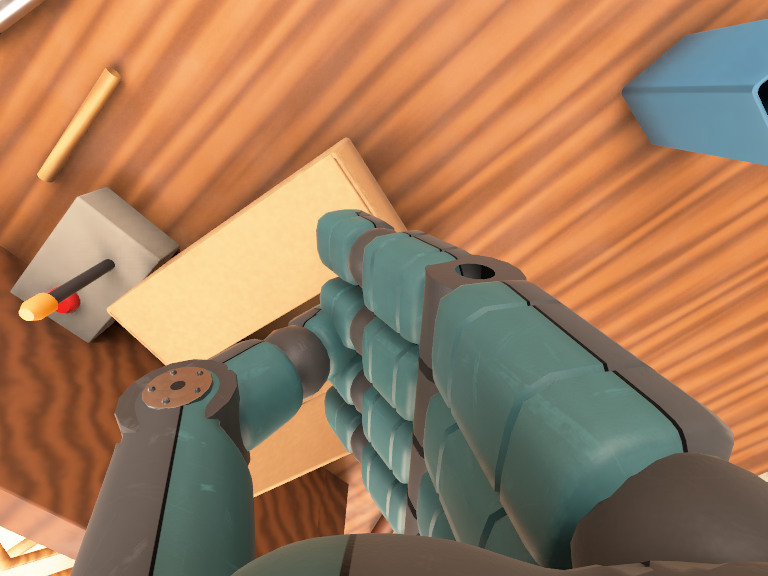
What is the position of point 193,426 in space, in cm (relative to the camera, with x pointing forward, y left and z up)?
(9.8, 4.8, -3.5)

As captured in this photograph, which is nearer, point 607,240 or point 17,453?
point 17,453

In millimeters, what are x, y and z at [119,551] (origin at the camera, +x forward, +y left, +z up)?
(71, 48, -48)

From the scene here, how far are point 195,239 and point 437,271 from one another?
349 mm

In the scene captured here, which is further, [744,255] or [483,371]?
[744,255]

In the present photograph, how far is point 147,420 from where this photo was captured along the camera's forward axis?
10.0 centimetres

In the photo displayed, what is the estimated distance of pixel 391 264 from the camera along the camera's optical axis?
10.6 cm

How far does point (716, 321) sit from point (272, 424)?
1.619 feet

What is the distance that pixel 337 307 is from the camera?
0.148 meters

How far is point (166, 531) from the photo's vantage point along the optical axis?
7.4 centimetres

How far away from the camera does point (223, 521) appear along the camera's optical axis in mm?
81

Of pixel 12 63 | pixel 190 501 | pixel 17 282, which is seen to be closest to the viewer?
pixel 190 501

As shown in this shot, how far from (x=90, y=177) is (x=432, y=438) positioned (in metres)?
0.405

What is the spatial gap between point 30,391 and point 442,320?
399mm

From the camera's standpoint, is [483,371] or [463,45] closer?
[483,371]

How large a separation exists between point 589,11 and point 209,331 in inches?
15.17

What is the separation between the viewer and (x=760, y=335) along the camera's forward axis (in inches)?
16.81

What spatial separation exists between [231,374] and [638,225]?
1.297 feet

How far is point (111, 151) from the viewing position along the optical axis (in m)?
0.343

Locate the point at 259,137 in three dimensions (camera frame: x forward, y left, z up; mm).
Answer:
(338, 109, 131)

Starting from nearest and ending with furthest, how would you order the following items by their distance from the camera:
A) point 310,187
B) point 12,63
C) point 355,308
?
point 355,308
point 310,187
point 12,63

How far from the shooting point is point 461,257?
10.4 centimetres

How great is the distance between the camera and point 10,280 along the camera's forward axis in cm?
36.8
